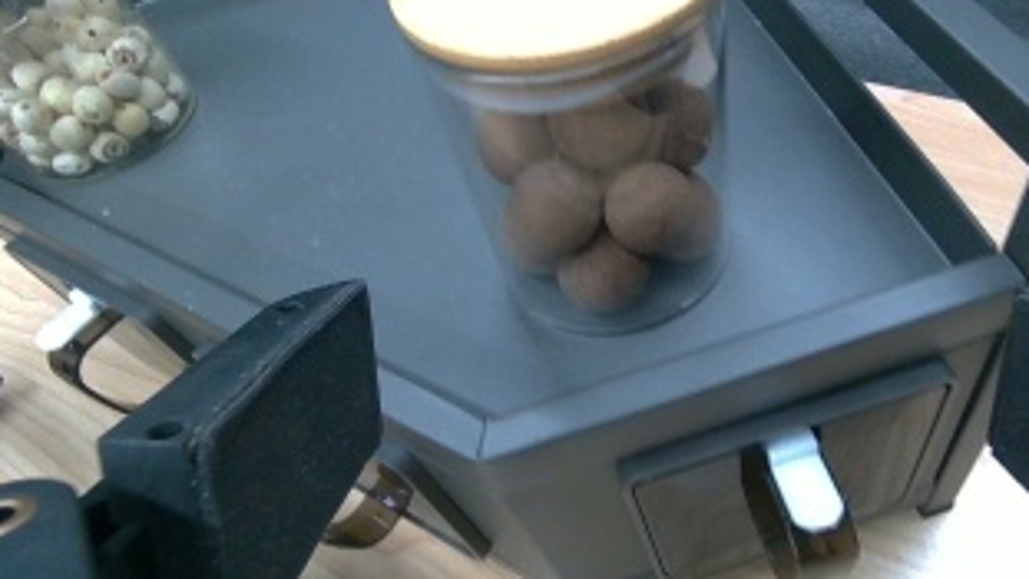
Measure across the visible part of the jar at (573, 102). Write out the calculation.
Real span ≈ 5.7 cm
Edge pixels: (441, 102), (719, 102)
Apparent span = 719 - 441 = 278 px
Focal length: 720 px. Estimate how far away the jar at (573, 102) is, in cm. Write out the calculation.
Distance = focal length × real span / apparent span = 720 × 5.7 / 278 = 14.8 cm
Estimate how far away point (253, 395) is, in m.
0.068
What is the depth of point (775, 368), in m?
0.160
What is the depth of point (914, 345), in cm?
17.1
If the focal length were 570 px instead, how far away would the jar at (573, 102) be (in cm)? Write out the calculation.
Distance = focal length × real span / apparent span = 570 × 5.7 / 278 = 11.7 cm
